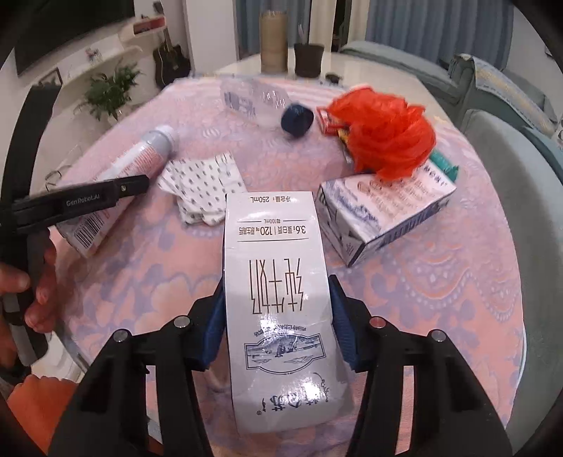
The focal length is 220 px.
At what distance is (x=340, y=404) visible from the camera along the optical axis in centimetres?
7.0

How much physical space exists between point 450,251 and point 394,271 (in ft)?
0.234

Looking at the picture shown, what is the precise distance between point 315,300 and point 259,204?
0.059 meters

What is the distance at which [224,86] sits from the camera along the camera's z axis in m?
0.261

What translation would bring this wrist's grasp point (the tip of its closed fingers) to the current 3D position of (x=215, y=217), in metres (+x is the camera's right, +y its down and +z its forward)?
(-0.053, -0.045, 0.036)

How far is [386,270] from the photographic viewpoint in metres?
0.146

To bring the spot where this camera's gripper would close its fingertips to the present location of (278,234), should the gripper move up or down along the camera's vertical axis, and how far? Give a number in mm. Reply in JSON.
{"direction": "up", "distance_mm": 33}

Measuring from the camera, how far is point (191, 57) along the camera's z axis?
4.768ft

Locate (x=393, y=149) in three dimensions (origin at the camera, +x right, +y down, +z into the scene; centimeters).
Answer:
(8.1, -5.6, 13.4)

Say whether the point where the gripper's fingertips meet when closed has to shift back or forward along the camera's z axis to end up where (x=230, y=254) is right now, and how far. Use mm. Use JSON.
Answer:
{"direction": "back", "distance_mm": 24}

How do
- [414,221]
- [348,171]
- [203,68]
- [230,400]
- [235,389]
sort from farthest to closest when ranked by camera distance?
[203,68], [348,171], [414,221], [230,400], [235,389]

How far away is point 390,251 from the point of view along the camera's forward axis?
15.6 centimetres

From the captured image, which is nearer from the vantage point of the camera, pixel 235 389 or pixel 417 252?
pixel 235 389

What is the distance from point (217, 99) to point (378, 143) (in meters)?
0.322

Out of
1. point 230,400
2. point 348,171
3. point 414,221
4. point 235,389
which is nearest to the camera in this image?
point 235,389

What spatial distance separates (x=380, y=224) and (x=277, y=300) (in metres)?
0.080

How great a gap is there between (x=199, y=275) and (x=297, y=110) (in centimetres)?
19.1

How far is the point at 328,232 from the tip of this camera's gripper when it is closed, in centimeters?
5.3

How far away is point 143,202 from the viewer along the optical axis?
0.612ft

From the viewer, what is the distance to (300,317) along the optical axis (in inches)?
3.69

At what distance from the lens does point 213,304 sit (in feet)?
0.293

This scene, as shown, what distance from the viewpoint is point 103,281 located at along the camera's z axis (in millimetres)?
135

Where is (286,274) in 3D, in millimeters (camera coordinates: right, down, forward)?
(3, 22, 103)

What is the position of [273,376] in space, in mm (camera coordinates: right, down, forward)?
(-3, 65, 78)

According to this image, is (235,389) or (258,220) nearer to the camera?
(235,389)

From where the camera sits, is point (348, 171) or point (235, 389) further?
point (348, 171)

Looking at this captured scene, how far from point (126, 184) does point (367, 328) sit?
197 mm
